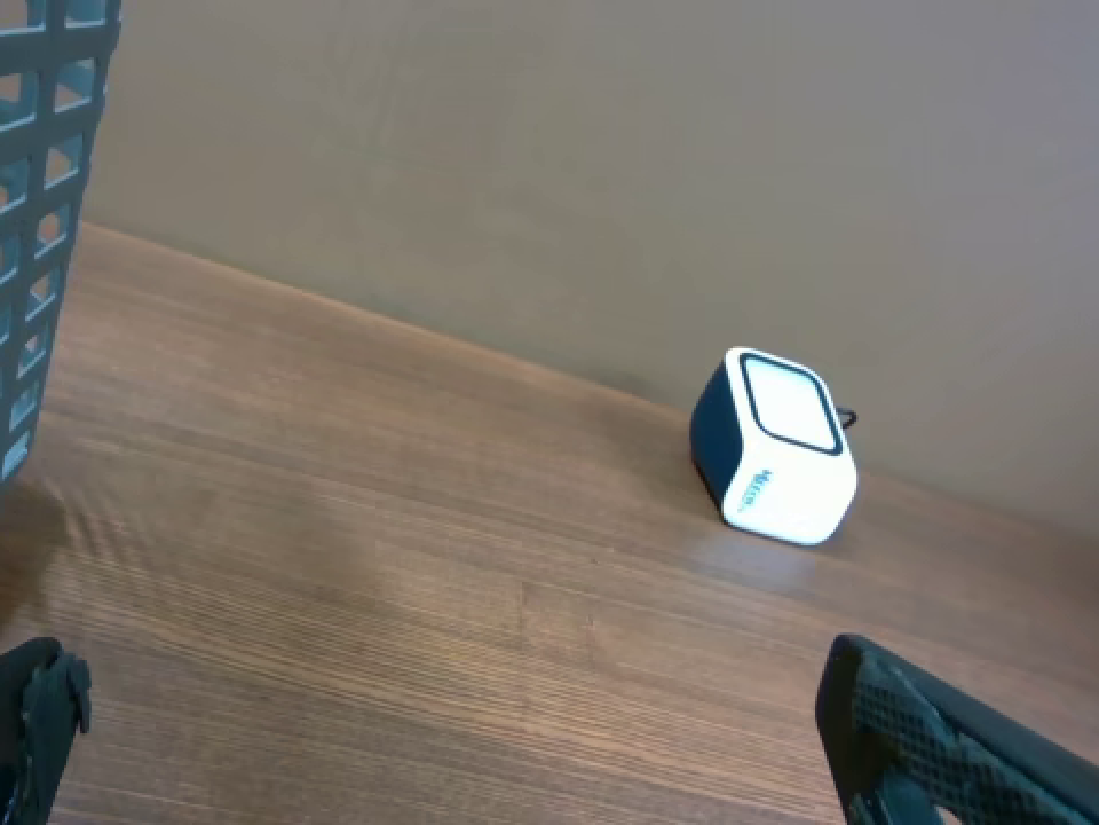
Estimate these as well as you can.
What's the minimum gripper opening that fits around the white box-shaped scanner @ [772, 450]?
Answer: About 4.7 in.
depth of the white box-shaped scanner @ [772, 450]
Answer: About 19.5 in.
